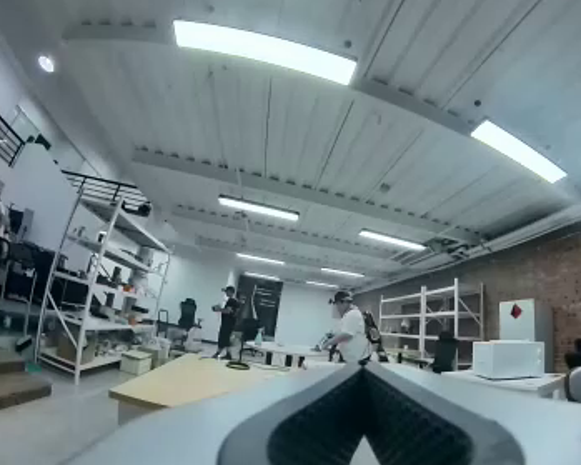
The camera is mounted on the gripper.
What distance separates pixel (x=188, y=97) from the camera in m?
2.55m
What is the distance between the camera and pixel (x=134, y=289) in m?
3.62m
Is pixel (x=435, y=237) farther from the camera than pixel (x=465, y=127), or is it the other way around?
pixel (x=435, y=237)
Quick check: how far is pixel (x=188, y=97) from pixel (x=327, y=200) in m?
2.22m
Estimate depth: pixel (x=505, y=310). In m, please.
2.47m
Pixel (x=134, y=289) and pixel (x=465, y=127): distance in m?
4.63m
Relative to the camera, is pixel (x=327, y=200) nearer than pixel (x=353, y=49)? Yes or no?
no
